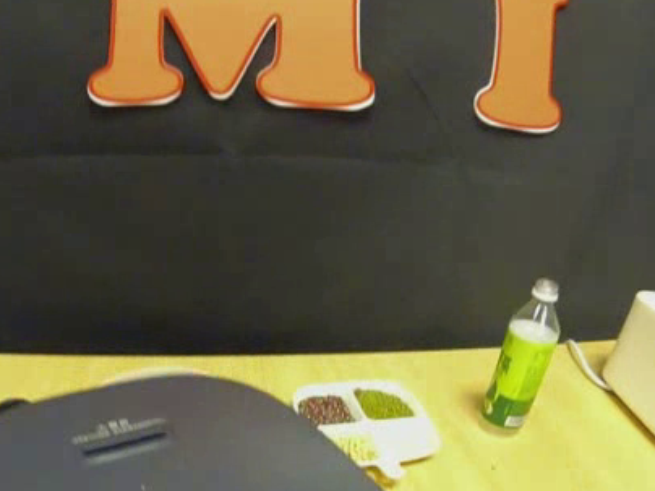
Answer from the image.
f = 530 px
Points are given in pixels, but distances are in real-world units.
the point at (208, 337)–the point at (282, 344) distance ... 11.6 centimeters
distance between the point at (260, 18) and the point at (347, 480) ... 58.4 centimeters
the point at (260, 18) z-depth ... 59.1 centimeters
